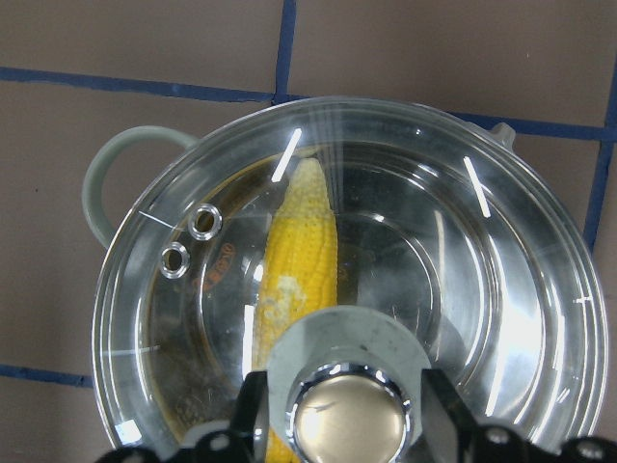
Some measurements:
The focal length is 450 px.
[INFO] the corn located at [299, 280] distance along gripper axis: 9.0 centimetres
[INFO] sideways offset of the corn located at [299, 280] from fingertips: left 1.8 centimetres
